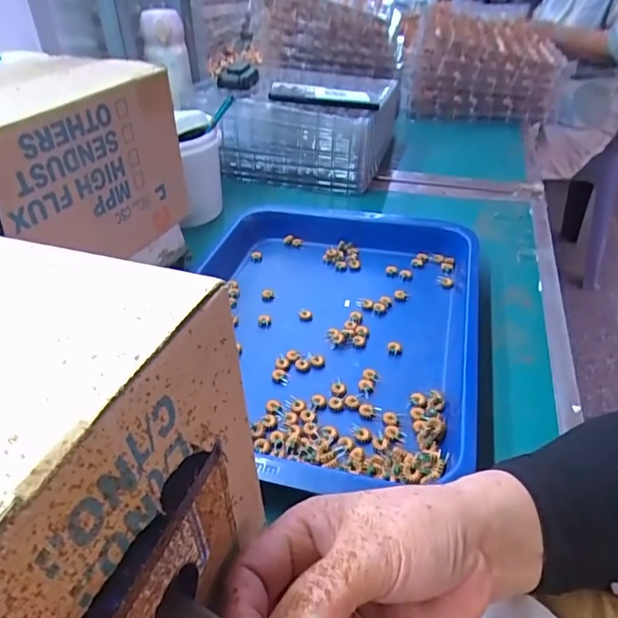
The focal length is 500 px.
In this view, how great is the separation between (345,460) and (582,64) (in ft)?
4.868

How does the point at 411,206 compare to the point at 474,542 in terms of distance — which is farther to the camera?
the point at 411,206

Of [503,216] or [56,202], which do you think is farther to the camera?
[503,216]

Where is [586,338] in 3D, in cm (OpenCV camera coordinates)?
(83.5, 8.8, 150.7)

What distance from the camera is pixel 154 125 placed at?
18.93 inches

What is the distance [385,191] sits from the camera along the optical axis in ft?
2.495

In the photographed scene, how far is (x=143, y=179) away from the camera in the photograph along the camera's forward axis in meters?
0.486

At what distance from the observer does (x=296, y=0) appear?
3.214 ft

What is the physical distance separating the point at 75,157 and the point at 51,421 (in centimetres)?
34.2

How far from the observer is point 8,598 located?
0.111 meters

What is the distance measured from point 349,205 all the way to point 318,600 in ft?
2.062

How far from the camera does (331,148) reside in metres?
0.711

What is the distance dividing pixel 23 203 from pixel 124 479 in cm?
31.5

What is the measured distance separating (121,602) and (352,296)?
0.440 m

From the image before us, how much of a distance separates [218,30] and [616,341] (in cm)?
150.4

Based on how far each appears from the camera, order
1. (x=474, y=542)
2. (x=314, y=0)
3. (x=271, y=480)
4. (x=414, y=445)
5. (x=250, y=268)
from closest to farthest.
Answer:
(x=474, y=542) < (x=271, y=480) < (x=414, y=445) < (x=250, y=268) < (x=314, y=0)

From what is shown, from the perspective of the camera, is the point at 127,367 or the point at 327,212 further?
the point at 327,212

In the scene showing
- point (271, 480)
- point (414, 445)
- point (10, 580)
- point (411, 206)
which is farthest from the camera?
point (411, 206)

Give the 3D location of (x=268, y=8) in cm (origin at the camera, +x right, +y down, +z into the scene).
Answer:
(-8.1, -60.5, 100.8)

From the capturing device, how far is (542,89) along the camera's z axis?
94.5cm

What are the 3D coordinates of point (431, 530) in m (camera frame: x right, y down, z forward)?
(0.052, 0.094, 0.212)

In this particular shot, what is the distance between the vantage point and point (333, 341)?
487 millimetres

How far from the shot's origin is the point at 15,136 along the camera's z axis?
0.356 metres
